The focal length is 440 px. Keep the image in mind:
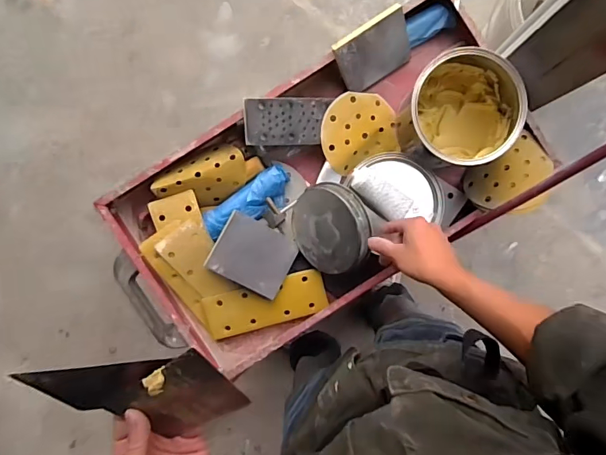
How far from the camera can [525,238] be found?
4.405 feet

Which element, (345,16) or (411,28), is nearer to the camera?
(411,28)

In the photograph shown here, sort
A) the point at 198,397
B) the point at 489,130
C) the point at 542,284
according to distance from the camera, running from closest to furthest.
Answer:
the point at 198,397 < the point at 489,130 < the point at 542,284

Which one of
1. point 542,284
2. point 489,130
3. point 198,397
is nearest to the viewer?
point 198,397

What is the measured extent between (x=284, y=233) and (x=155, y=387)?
423 mm

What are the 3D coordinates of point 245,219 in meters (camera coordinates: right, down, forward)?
(-0.088, -0.012, 0.687)

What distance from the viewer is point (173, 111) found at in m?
1.417

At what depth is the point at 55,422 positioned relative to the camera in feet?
4.812

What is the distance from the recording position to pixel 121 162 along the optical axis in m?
1.447

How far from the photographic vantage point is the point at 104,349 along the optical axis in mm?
1404

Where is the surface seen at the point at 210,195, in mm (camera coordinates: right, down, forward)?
(-145, -52, 715)

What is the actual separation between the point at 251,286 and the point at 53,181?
3.466ft

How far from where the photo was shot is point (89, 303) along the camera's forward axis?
1450mm

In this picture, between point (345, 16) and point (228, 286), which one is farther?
point (345, 16)

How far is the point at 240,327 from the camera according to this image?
72.9 centimetres

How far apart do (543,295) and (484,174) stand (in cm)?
86.7

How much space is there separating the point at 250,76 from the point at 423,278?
1.078 metres

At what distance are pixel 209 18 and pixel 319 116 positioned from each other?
0.907 m

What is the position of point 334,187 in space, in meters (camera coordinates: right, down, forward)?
(0.047, -0.058, 0.640)

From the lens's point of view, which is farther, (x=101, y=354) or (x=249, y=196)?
(x=101, y=354)

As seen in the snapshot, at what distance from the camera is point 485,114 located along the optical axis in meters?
0.680

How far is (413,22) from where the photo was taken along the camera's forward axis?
69.2 centimetres

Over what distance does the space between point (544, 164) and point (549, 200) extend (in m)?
0.774
